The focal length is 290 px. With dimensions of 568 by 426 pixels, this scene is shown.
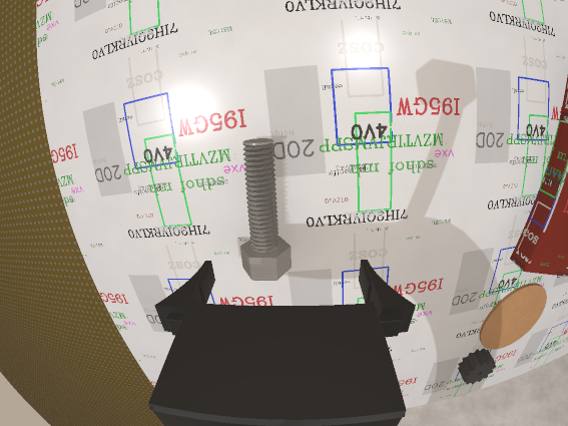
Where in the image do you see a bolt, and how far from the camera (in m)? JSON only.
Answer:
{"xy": [262, 216], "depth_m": 0.186}

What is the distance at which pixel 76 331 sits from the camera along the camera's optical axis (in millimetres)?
1435

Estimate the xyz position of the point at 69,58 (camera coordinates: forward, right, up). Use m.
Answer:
(0.169, -0.177, 0.123)

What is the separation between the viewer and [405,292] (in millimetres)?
233

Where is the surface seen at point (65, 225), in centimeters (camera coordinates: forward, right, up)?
(112.2, -104.2, -6.6)

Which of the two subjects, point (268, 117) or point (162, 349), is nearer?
point (268, 117)

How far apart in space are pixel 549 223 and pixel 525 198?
32 millimetres

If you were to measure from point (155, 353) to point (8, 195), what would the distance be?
1.60 meters

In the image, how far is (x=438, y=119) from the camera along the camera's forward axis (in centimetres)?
17.6

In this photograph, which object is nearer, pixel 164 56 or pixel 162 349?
pixel 164 56

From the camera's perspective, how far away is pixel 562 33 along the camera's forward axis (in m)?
0.13

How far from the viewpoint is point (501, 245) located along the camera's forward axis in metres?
0.21

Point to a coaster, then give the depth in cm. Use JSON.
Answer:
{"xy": [513, 316], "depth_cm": 24.0}

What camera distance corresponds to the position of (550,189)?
0.569 feet

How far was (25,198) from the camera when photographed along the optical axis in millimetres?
1088

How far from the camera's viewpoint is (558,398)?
0.44m

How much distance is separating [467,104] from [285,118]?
13.2 centimetres

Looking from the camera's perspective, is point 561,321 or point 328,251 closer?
point 328,251

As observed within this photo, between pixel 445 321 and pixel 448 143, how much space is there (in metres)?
0.18

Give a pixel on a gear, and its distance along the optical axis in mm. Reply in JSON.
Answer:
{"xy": [476, 366], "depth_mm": 247}
